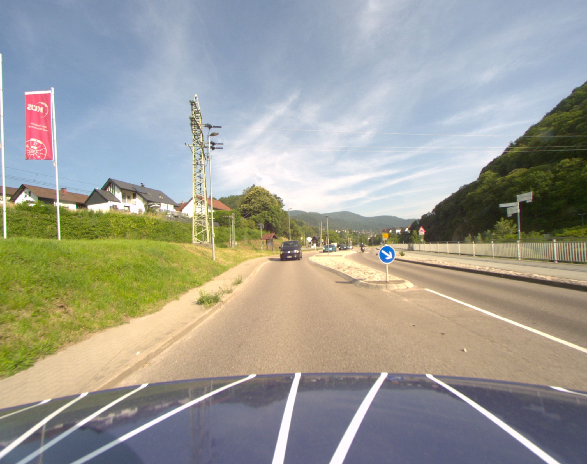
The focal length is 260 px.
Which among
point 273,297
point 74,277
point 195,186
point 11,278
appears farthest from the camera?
point 195,186

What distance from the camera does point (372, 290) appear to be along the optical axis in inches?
320

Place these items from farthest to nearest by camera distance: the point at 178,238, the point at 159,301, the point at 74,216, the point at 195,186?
the point at 178,238, the point at 74,216, the point at 195,186, the point at 159,301

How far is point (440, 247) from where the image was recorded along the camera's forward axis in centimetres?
2564

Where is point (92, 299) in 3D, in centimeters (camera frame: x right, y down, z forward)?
(-432, 146, 550)

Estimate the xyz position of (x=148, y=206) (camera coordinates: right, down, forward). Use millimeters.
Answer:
(-31777, -5402, 57026)

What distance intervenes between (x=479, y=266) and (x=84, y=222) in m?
39.4

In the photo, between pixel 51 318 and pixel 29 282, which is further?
pixel 29 282

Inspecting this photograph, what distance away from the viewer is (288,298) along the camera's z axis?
779 centimetres

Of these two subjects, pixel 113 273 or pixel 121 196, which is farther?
pixel 121 196

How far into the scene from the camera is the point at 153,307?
6496mm

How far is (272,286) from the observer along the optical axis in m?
10.1

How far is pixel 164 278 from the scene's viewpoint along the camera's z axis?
28.2ft

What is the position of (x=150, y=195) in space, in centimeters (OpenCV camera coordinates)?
(-3237, -819, 5900)

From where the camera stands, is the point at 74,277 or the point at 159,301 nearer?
the point at 74,277

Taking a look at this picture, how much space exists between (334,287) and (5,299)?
7934mm

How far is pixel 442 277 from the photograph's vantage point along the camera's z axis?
34.6 ft

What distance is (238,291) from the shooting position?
8820 mm

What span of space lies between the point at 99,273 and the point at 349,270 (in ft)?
32.1

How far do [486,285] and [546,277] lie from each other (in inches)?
93.6

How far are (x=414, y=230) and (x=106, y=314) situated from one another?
132 ft

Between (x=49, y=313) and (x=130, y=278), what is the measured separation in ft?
9.01

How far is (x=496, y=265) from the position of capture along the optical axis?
1298 cm
